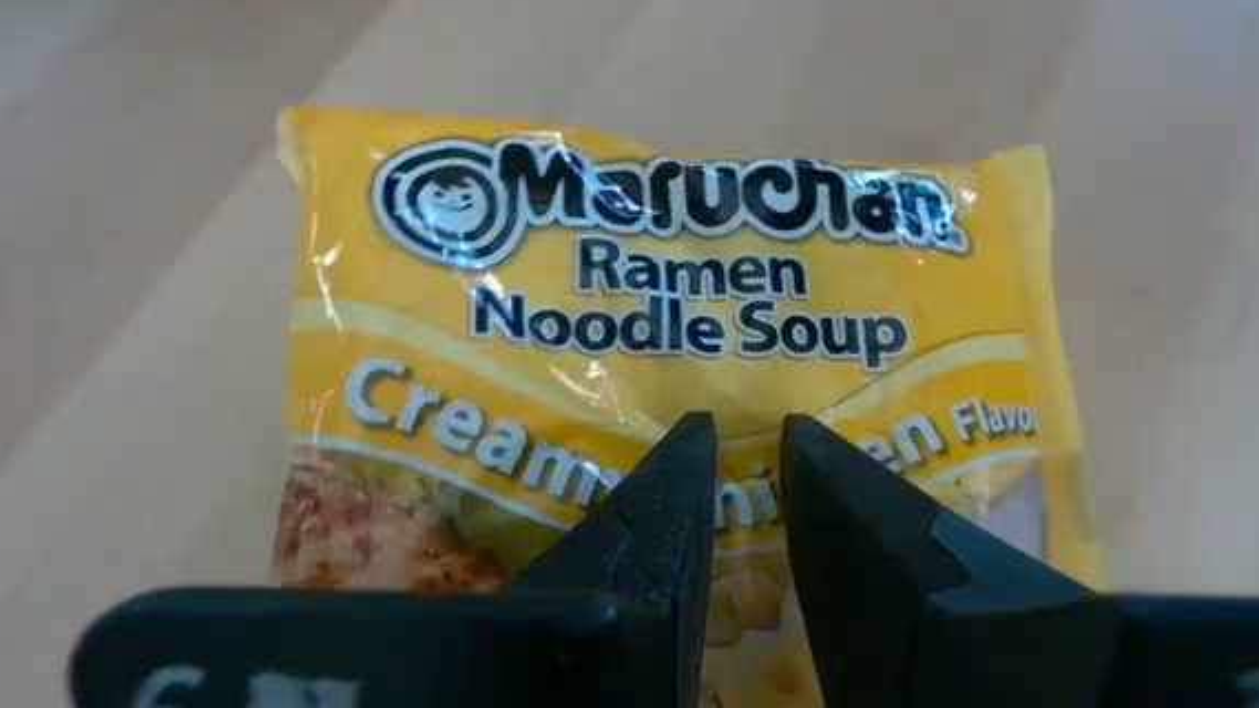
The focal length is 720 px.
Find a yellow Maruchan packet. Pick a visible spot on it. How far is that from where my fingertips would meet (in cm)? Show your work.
Where the fingertips would meet: pixel (743, 442), depth ≈ 11.0 cm
Yellow Maruchan packet: pixel (569, 286), depth ≈ 11.1 cm
Ahead = object depth − fingertip depth = 11.1 − 11.0 = 0.1 cm
Right of the fingertips ≈ -2.7 cm
Down from the fingertips ≈ -2.4 cm
Straight-line distance = √(ahead² + right² + down²) = √(0.1² + (-2.7)² + (-2.4)²) = 3.6 cm
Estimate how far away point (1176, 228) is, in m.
0.147
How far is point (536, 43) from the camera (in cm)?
14.4
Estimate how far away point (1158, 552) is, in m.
0.135
